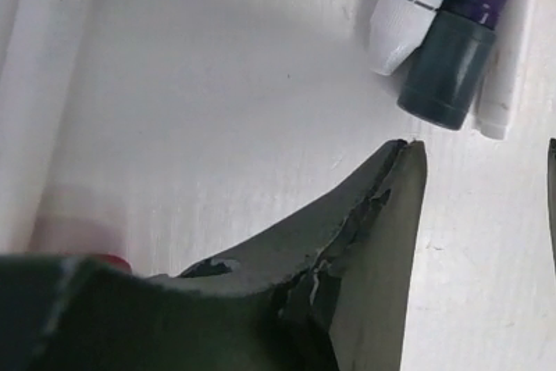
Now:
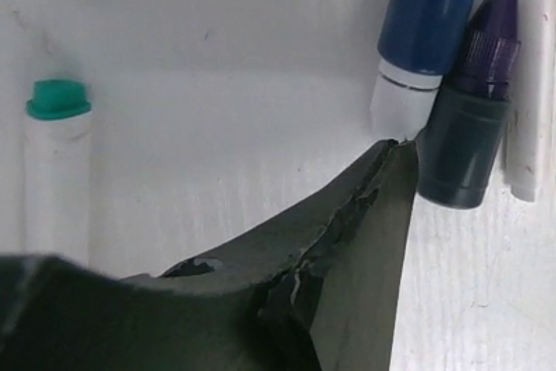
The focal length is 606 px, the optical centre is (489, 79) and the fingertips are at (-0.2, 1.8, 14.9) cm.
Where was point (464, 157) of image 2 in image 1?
[454, 75]
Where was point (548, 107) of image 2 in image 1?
[527, 49]
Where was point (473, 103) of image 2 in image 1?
[469, 25]
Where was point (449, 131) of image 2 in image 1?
[443, 49]
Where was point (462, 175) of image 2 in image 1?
[449, 93]
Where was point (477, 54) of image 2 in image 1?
out of view
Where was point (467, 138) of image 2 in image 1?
[459, 57]
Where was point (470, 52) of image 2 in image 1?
out of view
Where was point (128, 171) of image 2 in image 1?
[120, 38]
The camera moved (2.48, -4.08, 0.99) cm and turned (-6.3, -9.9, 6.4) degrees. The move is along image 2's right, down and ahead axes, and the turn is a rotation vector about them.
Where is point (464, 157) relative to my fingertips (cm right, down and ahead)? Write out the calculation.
Same point in image 1: (454, 75)
Lens distortion: small
With the camera's turn undone = (454, 75) rotated by (6.3, 9.9, -6.4) degrees = (555, 6)
Parallax in y = 6 - 157 = -151 px
Pixels from centre = 6 - 79 = -73 px
Depth = (focal length · move down - pixels from centre · move ahead) / parallax = (606 · (-4.08) - (-73) · 0.99) / (-151) = (-2472.48 - (-72.27)) / (-151) = -2400.21 / (-151) = 15.9 cm
Right of the camera = (x - centre x) · depth / focal length = (464 - 489) · 15.9 / 606 = -0.7 cm
Down from the camera = (y - centre y) · depth / focal length = (157 - 79) · 15.9 / 606 = 2.0 cm
Offset = (right, down, depth) - fingertips = (-0.7, 2.0, 15.9) - (-0.2, 1.8, 14.9) = (-0.5, 0.2, 1.0) cm
Between the fingers? yes
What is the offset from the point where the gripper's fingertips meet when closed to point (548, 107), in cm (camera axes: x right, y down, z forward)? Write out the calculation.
Same point in image 1: (527, 49)
Lens distortion: small
With the camera's turn undone = (527, 49) rotated by (6.3, 9.9, -6.4) degrees = (628, -30)
Parallax in y = -30 - 107 = -137 px
Pixels from centre = -30 - 79 = -109 px
Depth = (focal length · move down - pixels from centre · move ahead) / parallax = (606 · (-4.08) - (-109) · 0.99) / (-137) = (-2472.48 - (-107.91)) / (-137) = -2364.57 / (-137) = 17.3 cm
Right of the camera = (x - centre x) · depth / focal length = (548 - 489) · 17.3 / 606 = 1.7 cm
Down from the camera = (y - centre y) · depth / focal length = (107 - 79) · 17.3 / 606 = 0.8 cm
Offset = (right, down, depth) - fingertips = (1.7, 0.8, 17.3) - (-0.2, 1.8, 14.9) = (1.9, -1.0, 2.4) cm
Between the fingers? no
